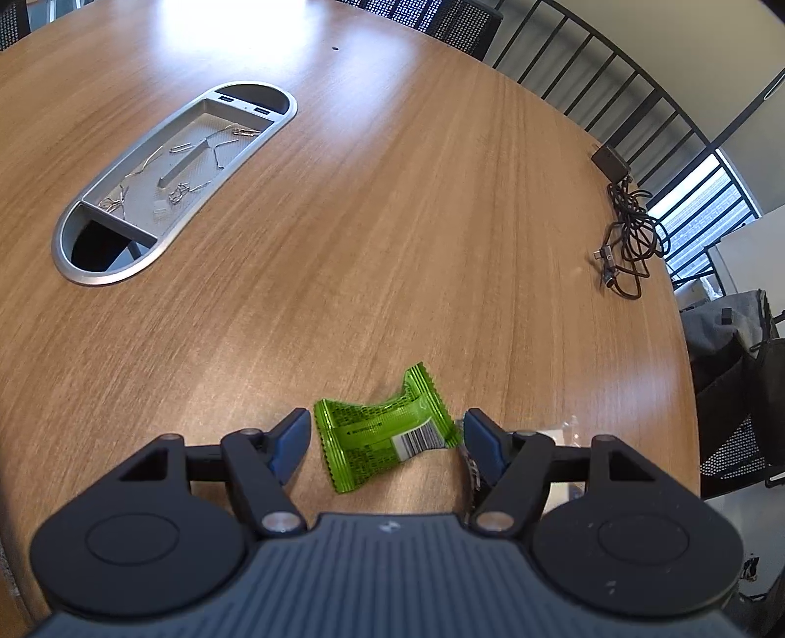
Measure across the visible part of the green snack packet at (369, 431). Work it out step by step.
Actual size: about 6.2 cm
Edge pixels: (322, 451), (442, 401)
Size in the image = sqrt((442 - 322)^2 + (451 - 401)^2) = 130 px
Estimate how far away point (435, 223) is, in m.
0.270
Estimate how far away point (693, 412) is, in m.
0.324
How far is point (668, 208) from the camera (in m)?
1.333
